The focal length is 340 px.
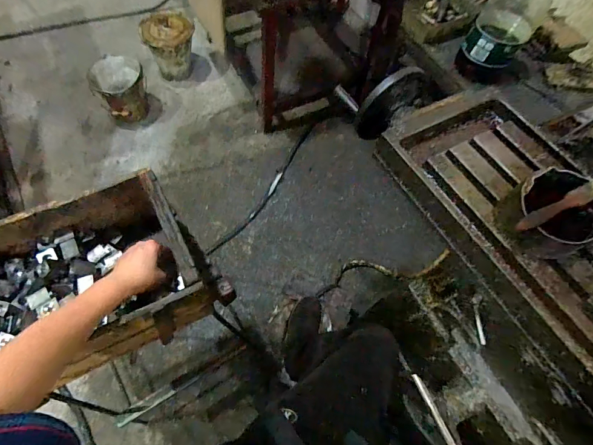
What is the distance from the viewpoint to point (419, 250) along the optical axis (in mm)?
1485

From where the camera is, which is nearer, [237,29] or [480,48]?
[480,48]

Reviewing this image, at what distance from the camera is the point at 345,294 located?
1166mm

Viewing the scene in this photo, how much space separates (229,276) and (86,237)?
795mm

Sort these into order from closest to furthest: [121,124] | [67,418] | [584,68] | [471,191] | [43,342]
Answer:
[43,342], [471,191], [67,418], [584,68], [121,124]

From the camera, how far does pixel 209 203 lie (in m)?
1.489

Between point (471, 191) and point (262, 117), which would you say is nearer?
point (471, 191)

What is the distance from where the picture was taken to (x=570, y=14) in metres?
1.524

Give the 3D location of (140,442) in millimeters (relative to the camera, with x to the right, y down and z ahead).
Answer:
(-508, 714, 1017)

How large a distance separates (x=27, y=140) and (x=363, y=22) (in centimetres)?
198.7

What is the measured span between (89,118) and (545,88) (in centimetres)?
201.3

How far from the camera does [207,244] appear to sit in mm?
1390

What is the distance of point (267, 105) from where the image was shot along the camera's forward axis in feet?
5.168

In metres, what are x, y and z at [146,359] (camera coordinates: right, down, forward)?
(-0.536, 0.491, 1.134)

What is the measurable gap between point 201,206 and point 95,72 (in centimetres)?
85.7

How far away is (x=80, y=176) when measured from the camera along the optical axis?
1.520 meters

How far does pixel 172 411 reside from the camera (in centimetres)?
108.2

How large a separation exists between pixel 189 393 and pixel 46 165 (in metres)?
1.271

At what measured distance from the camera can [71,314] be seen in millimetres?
339

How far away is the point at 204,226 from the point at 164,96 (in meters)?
0.834

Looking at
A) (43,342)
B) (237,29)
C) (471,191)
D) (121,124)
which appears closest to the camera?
(43,342)

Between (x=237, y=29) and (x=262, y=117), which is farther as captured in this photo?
(x=237, y=29)

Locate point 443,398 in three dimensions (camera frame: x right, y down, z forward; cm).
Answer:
(23.7, 28.8, 56.4)
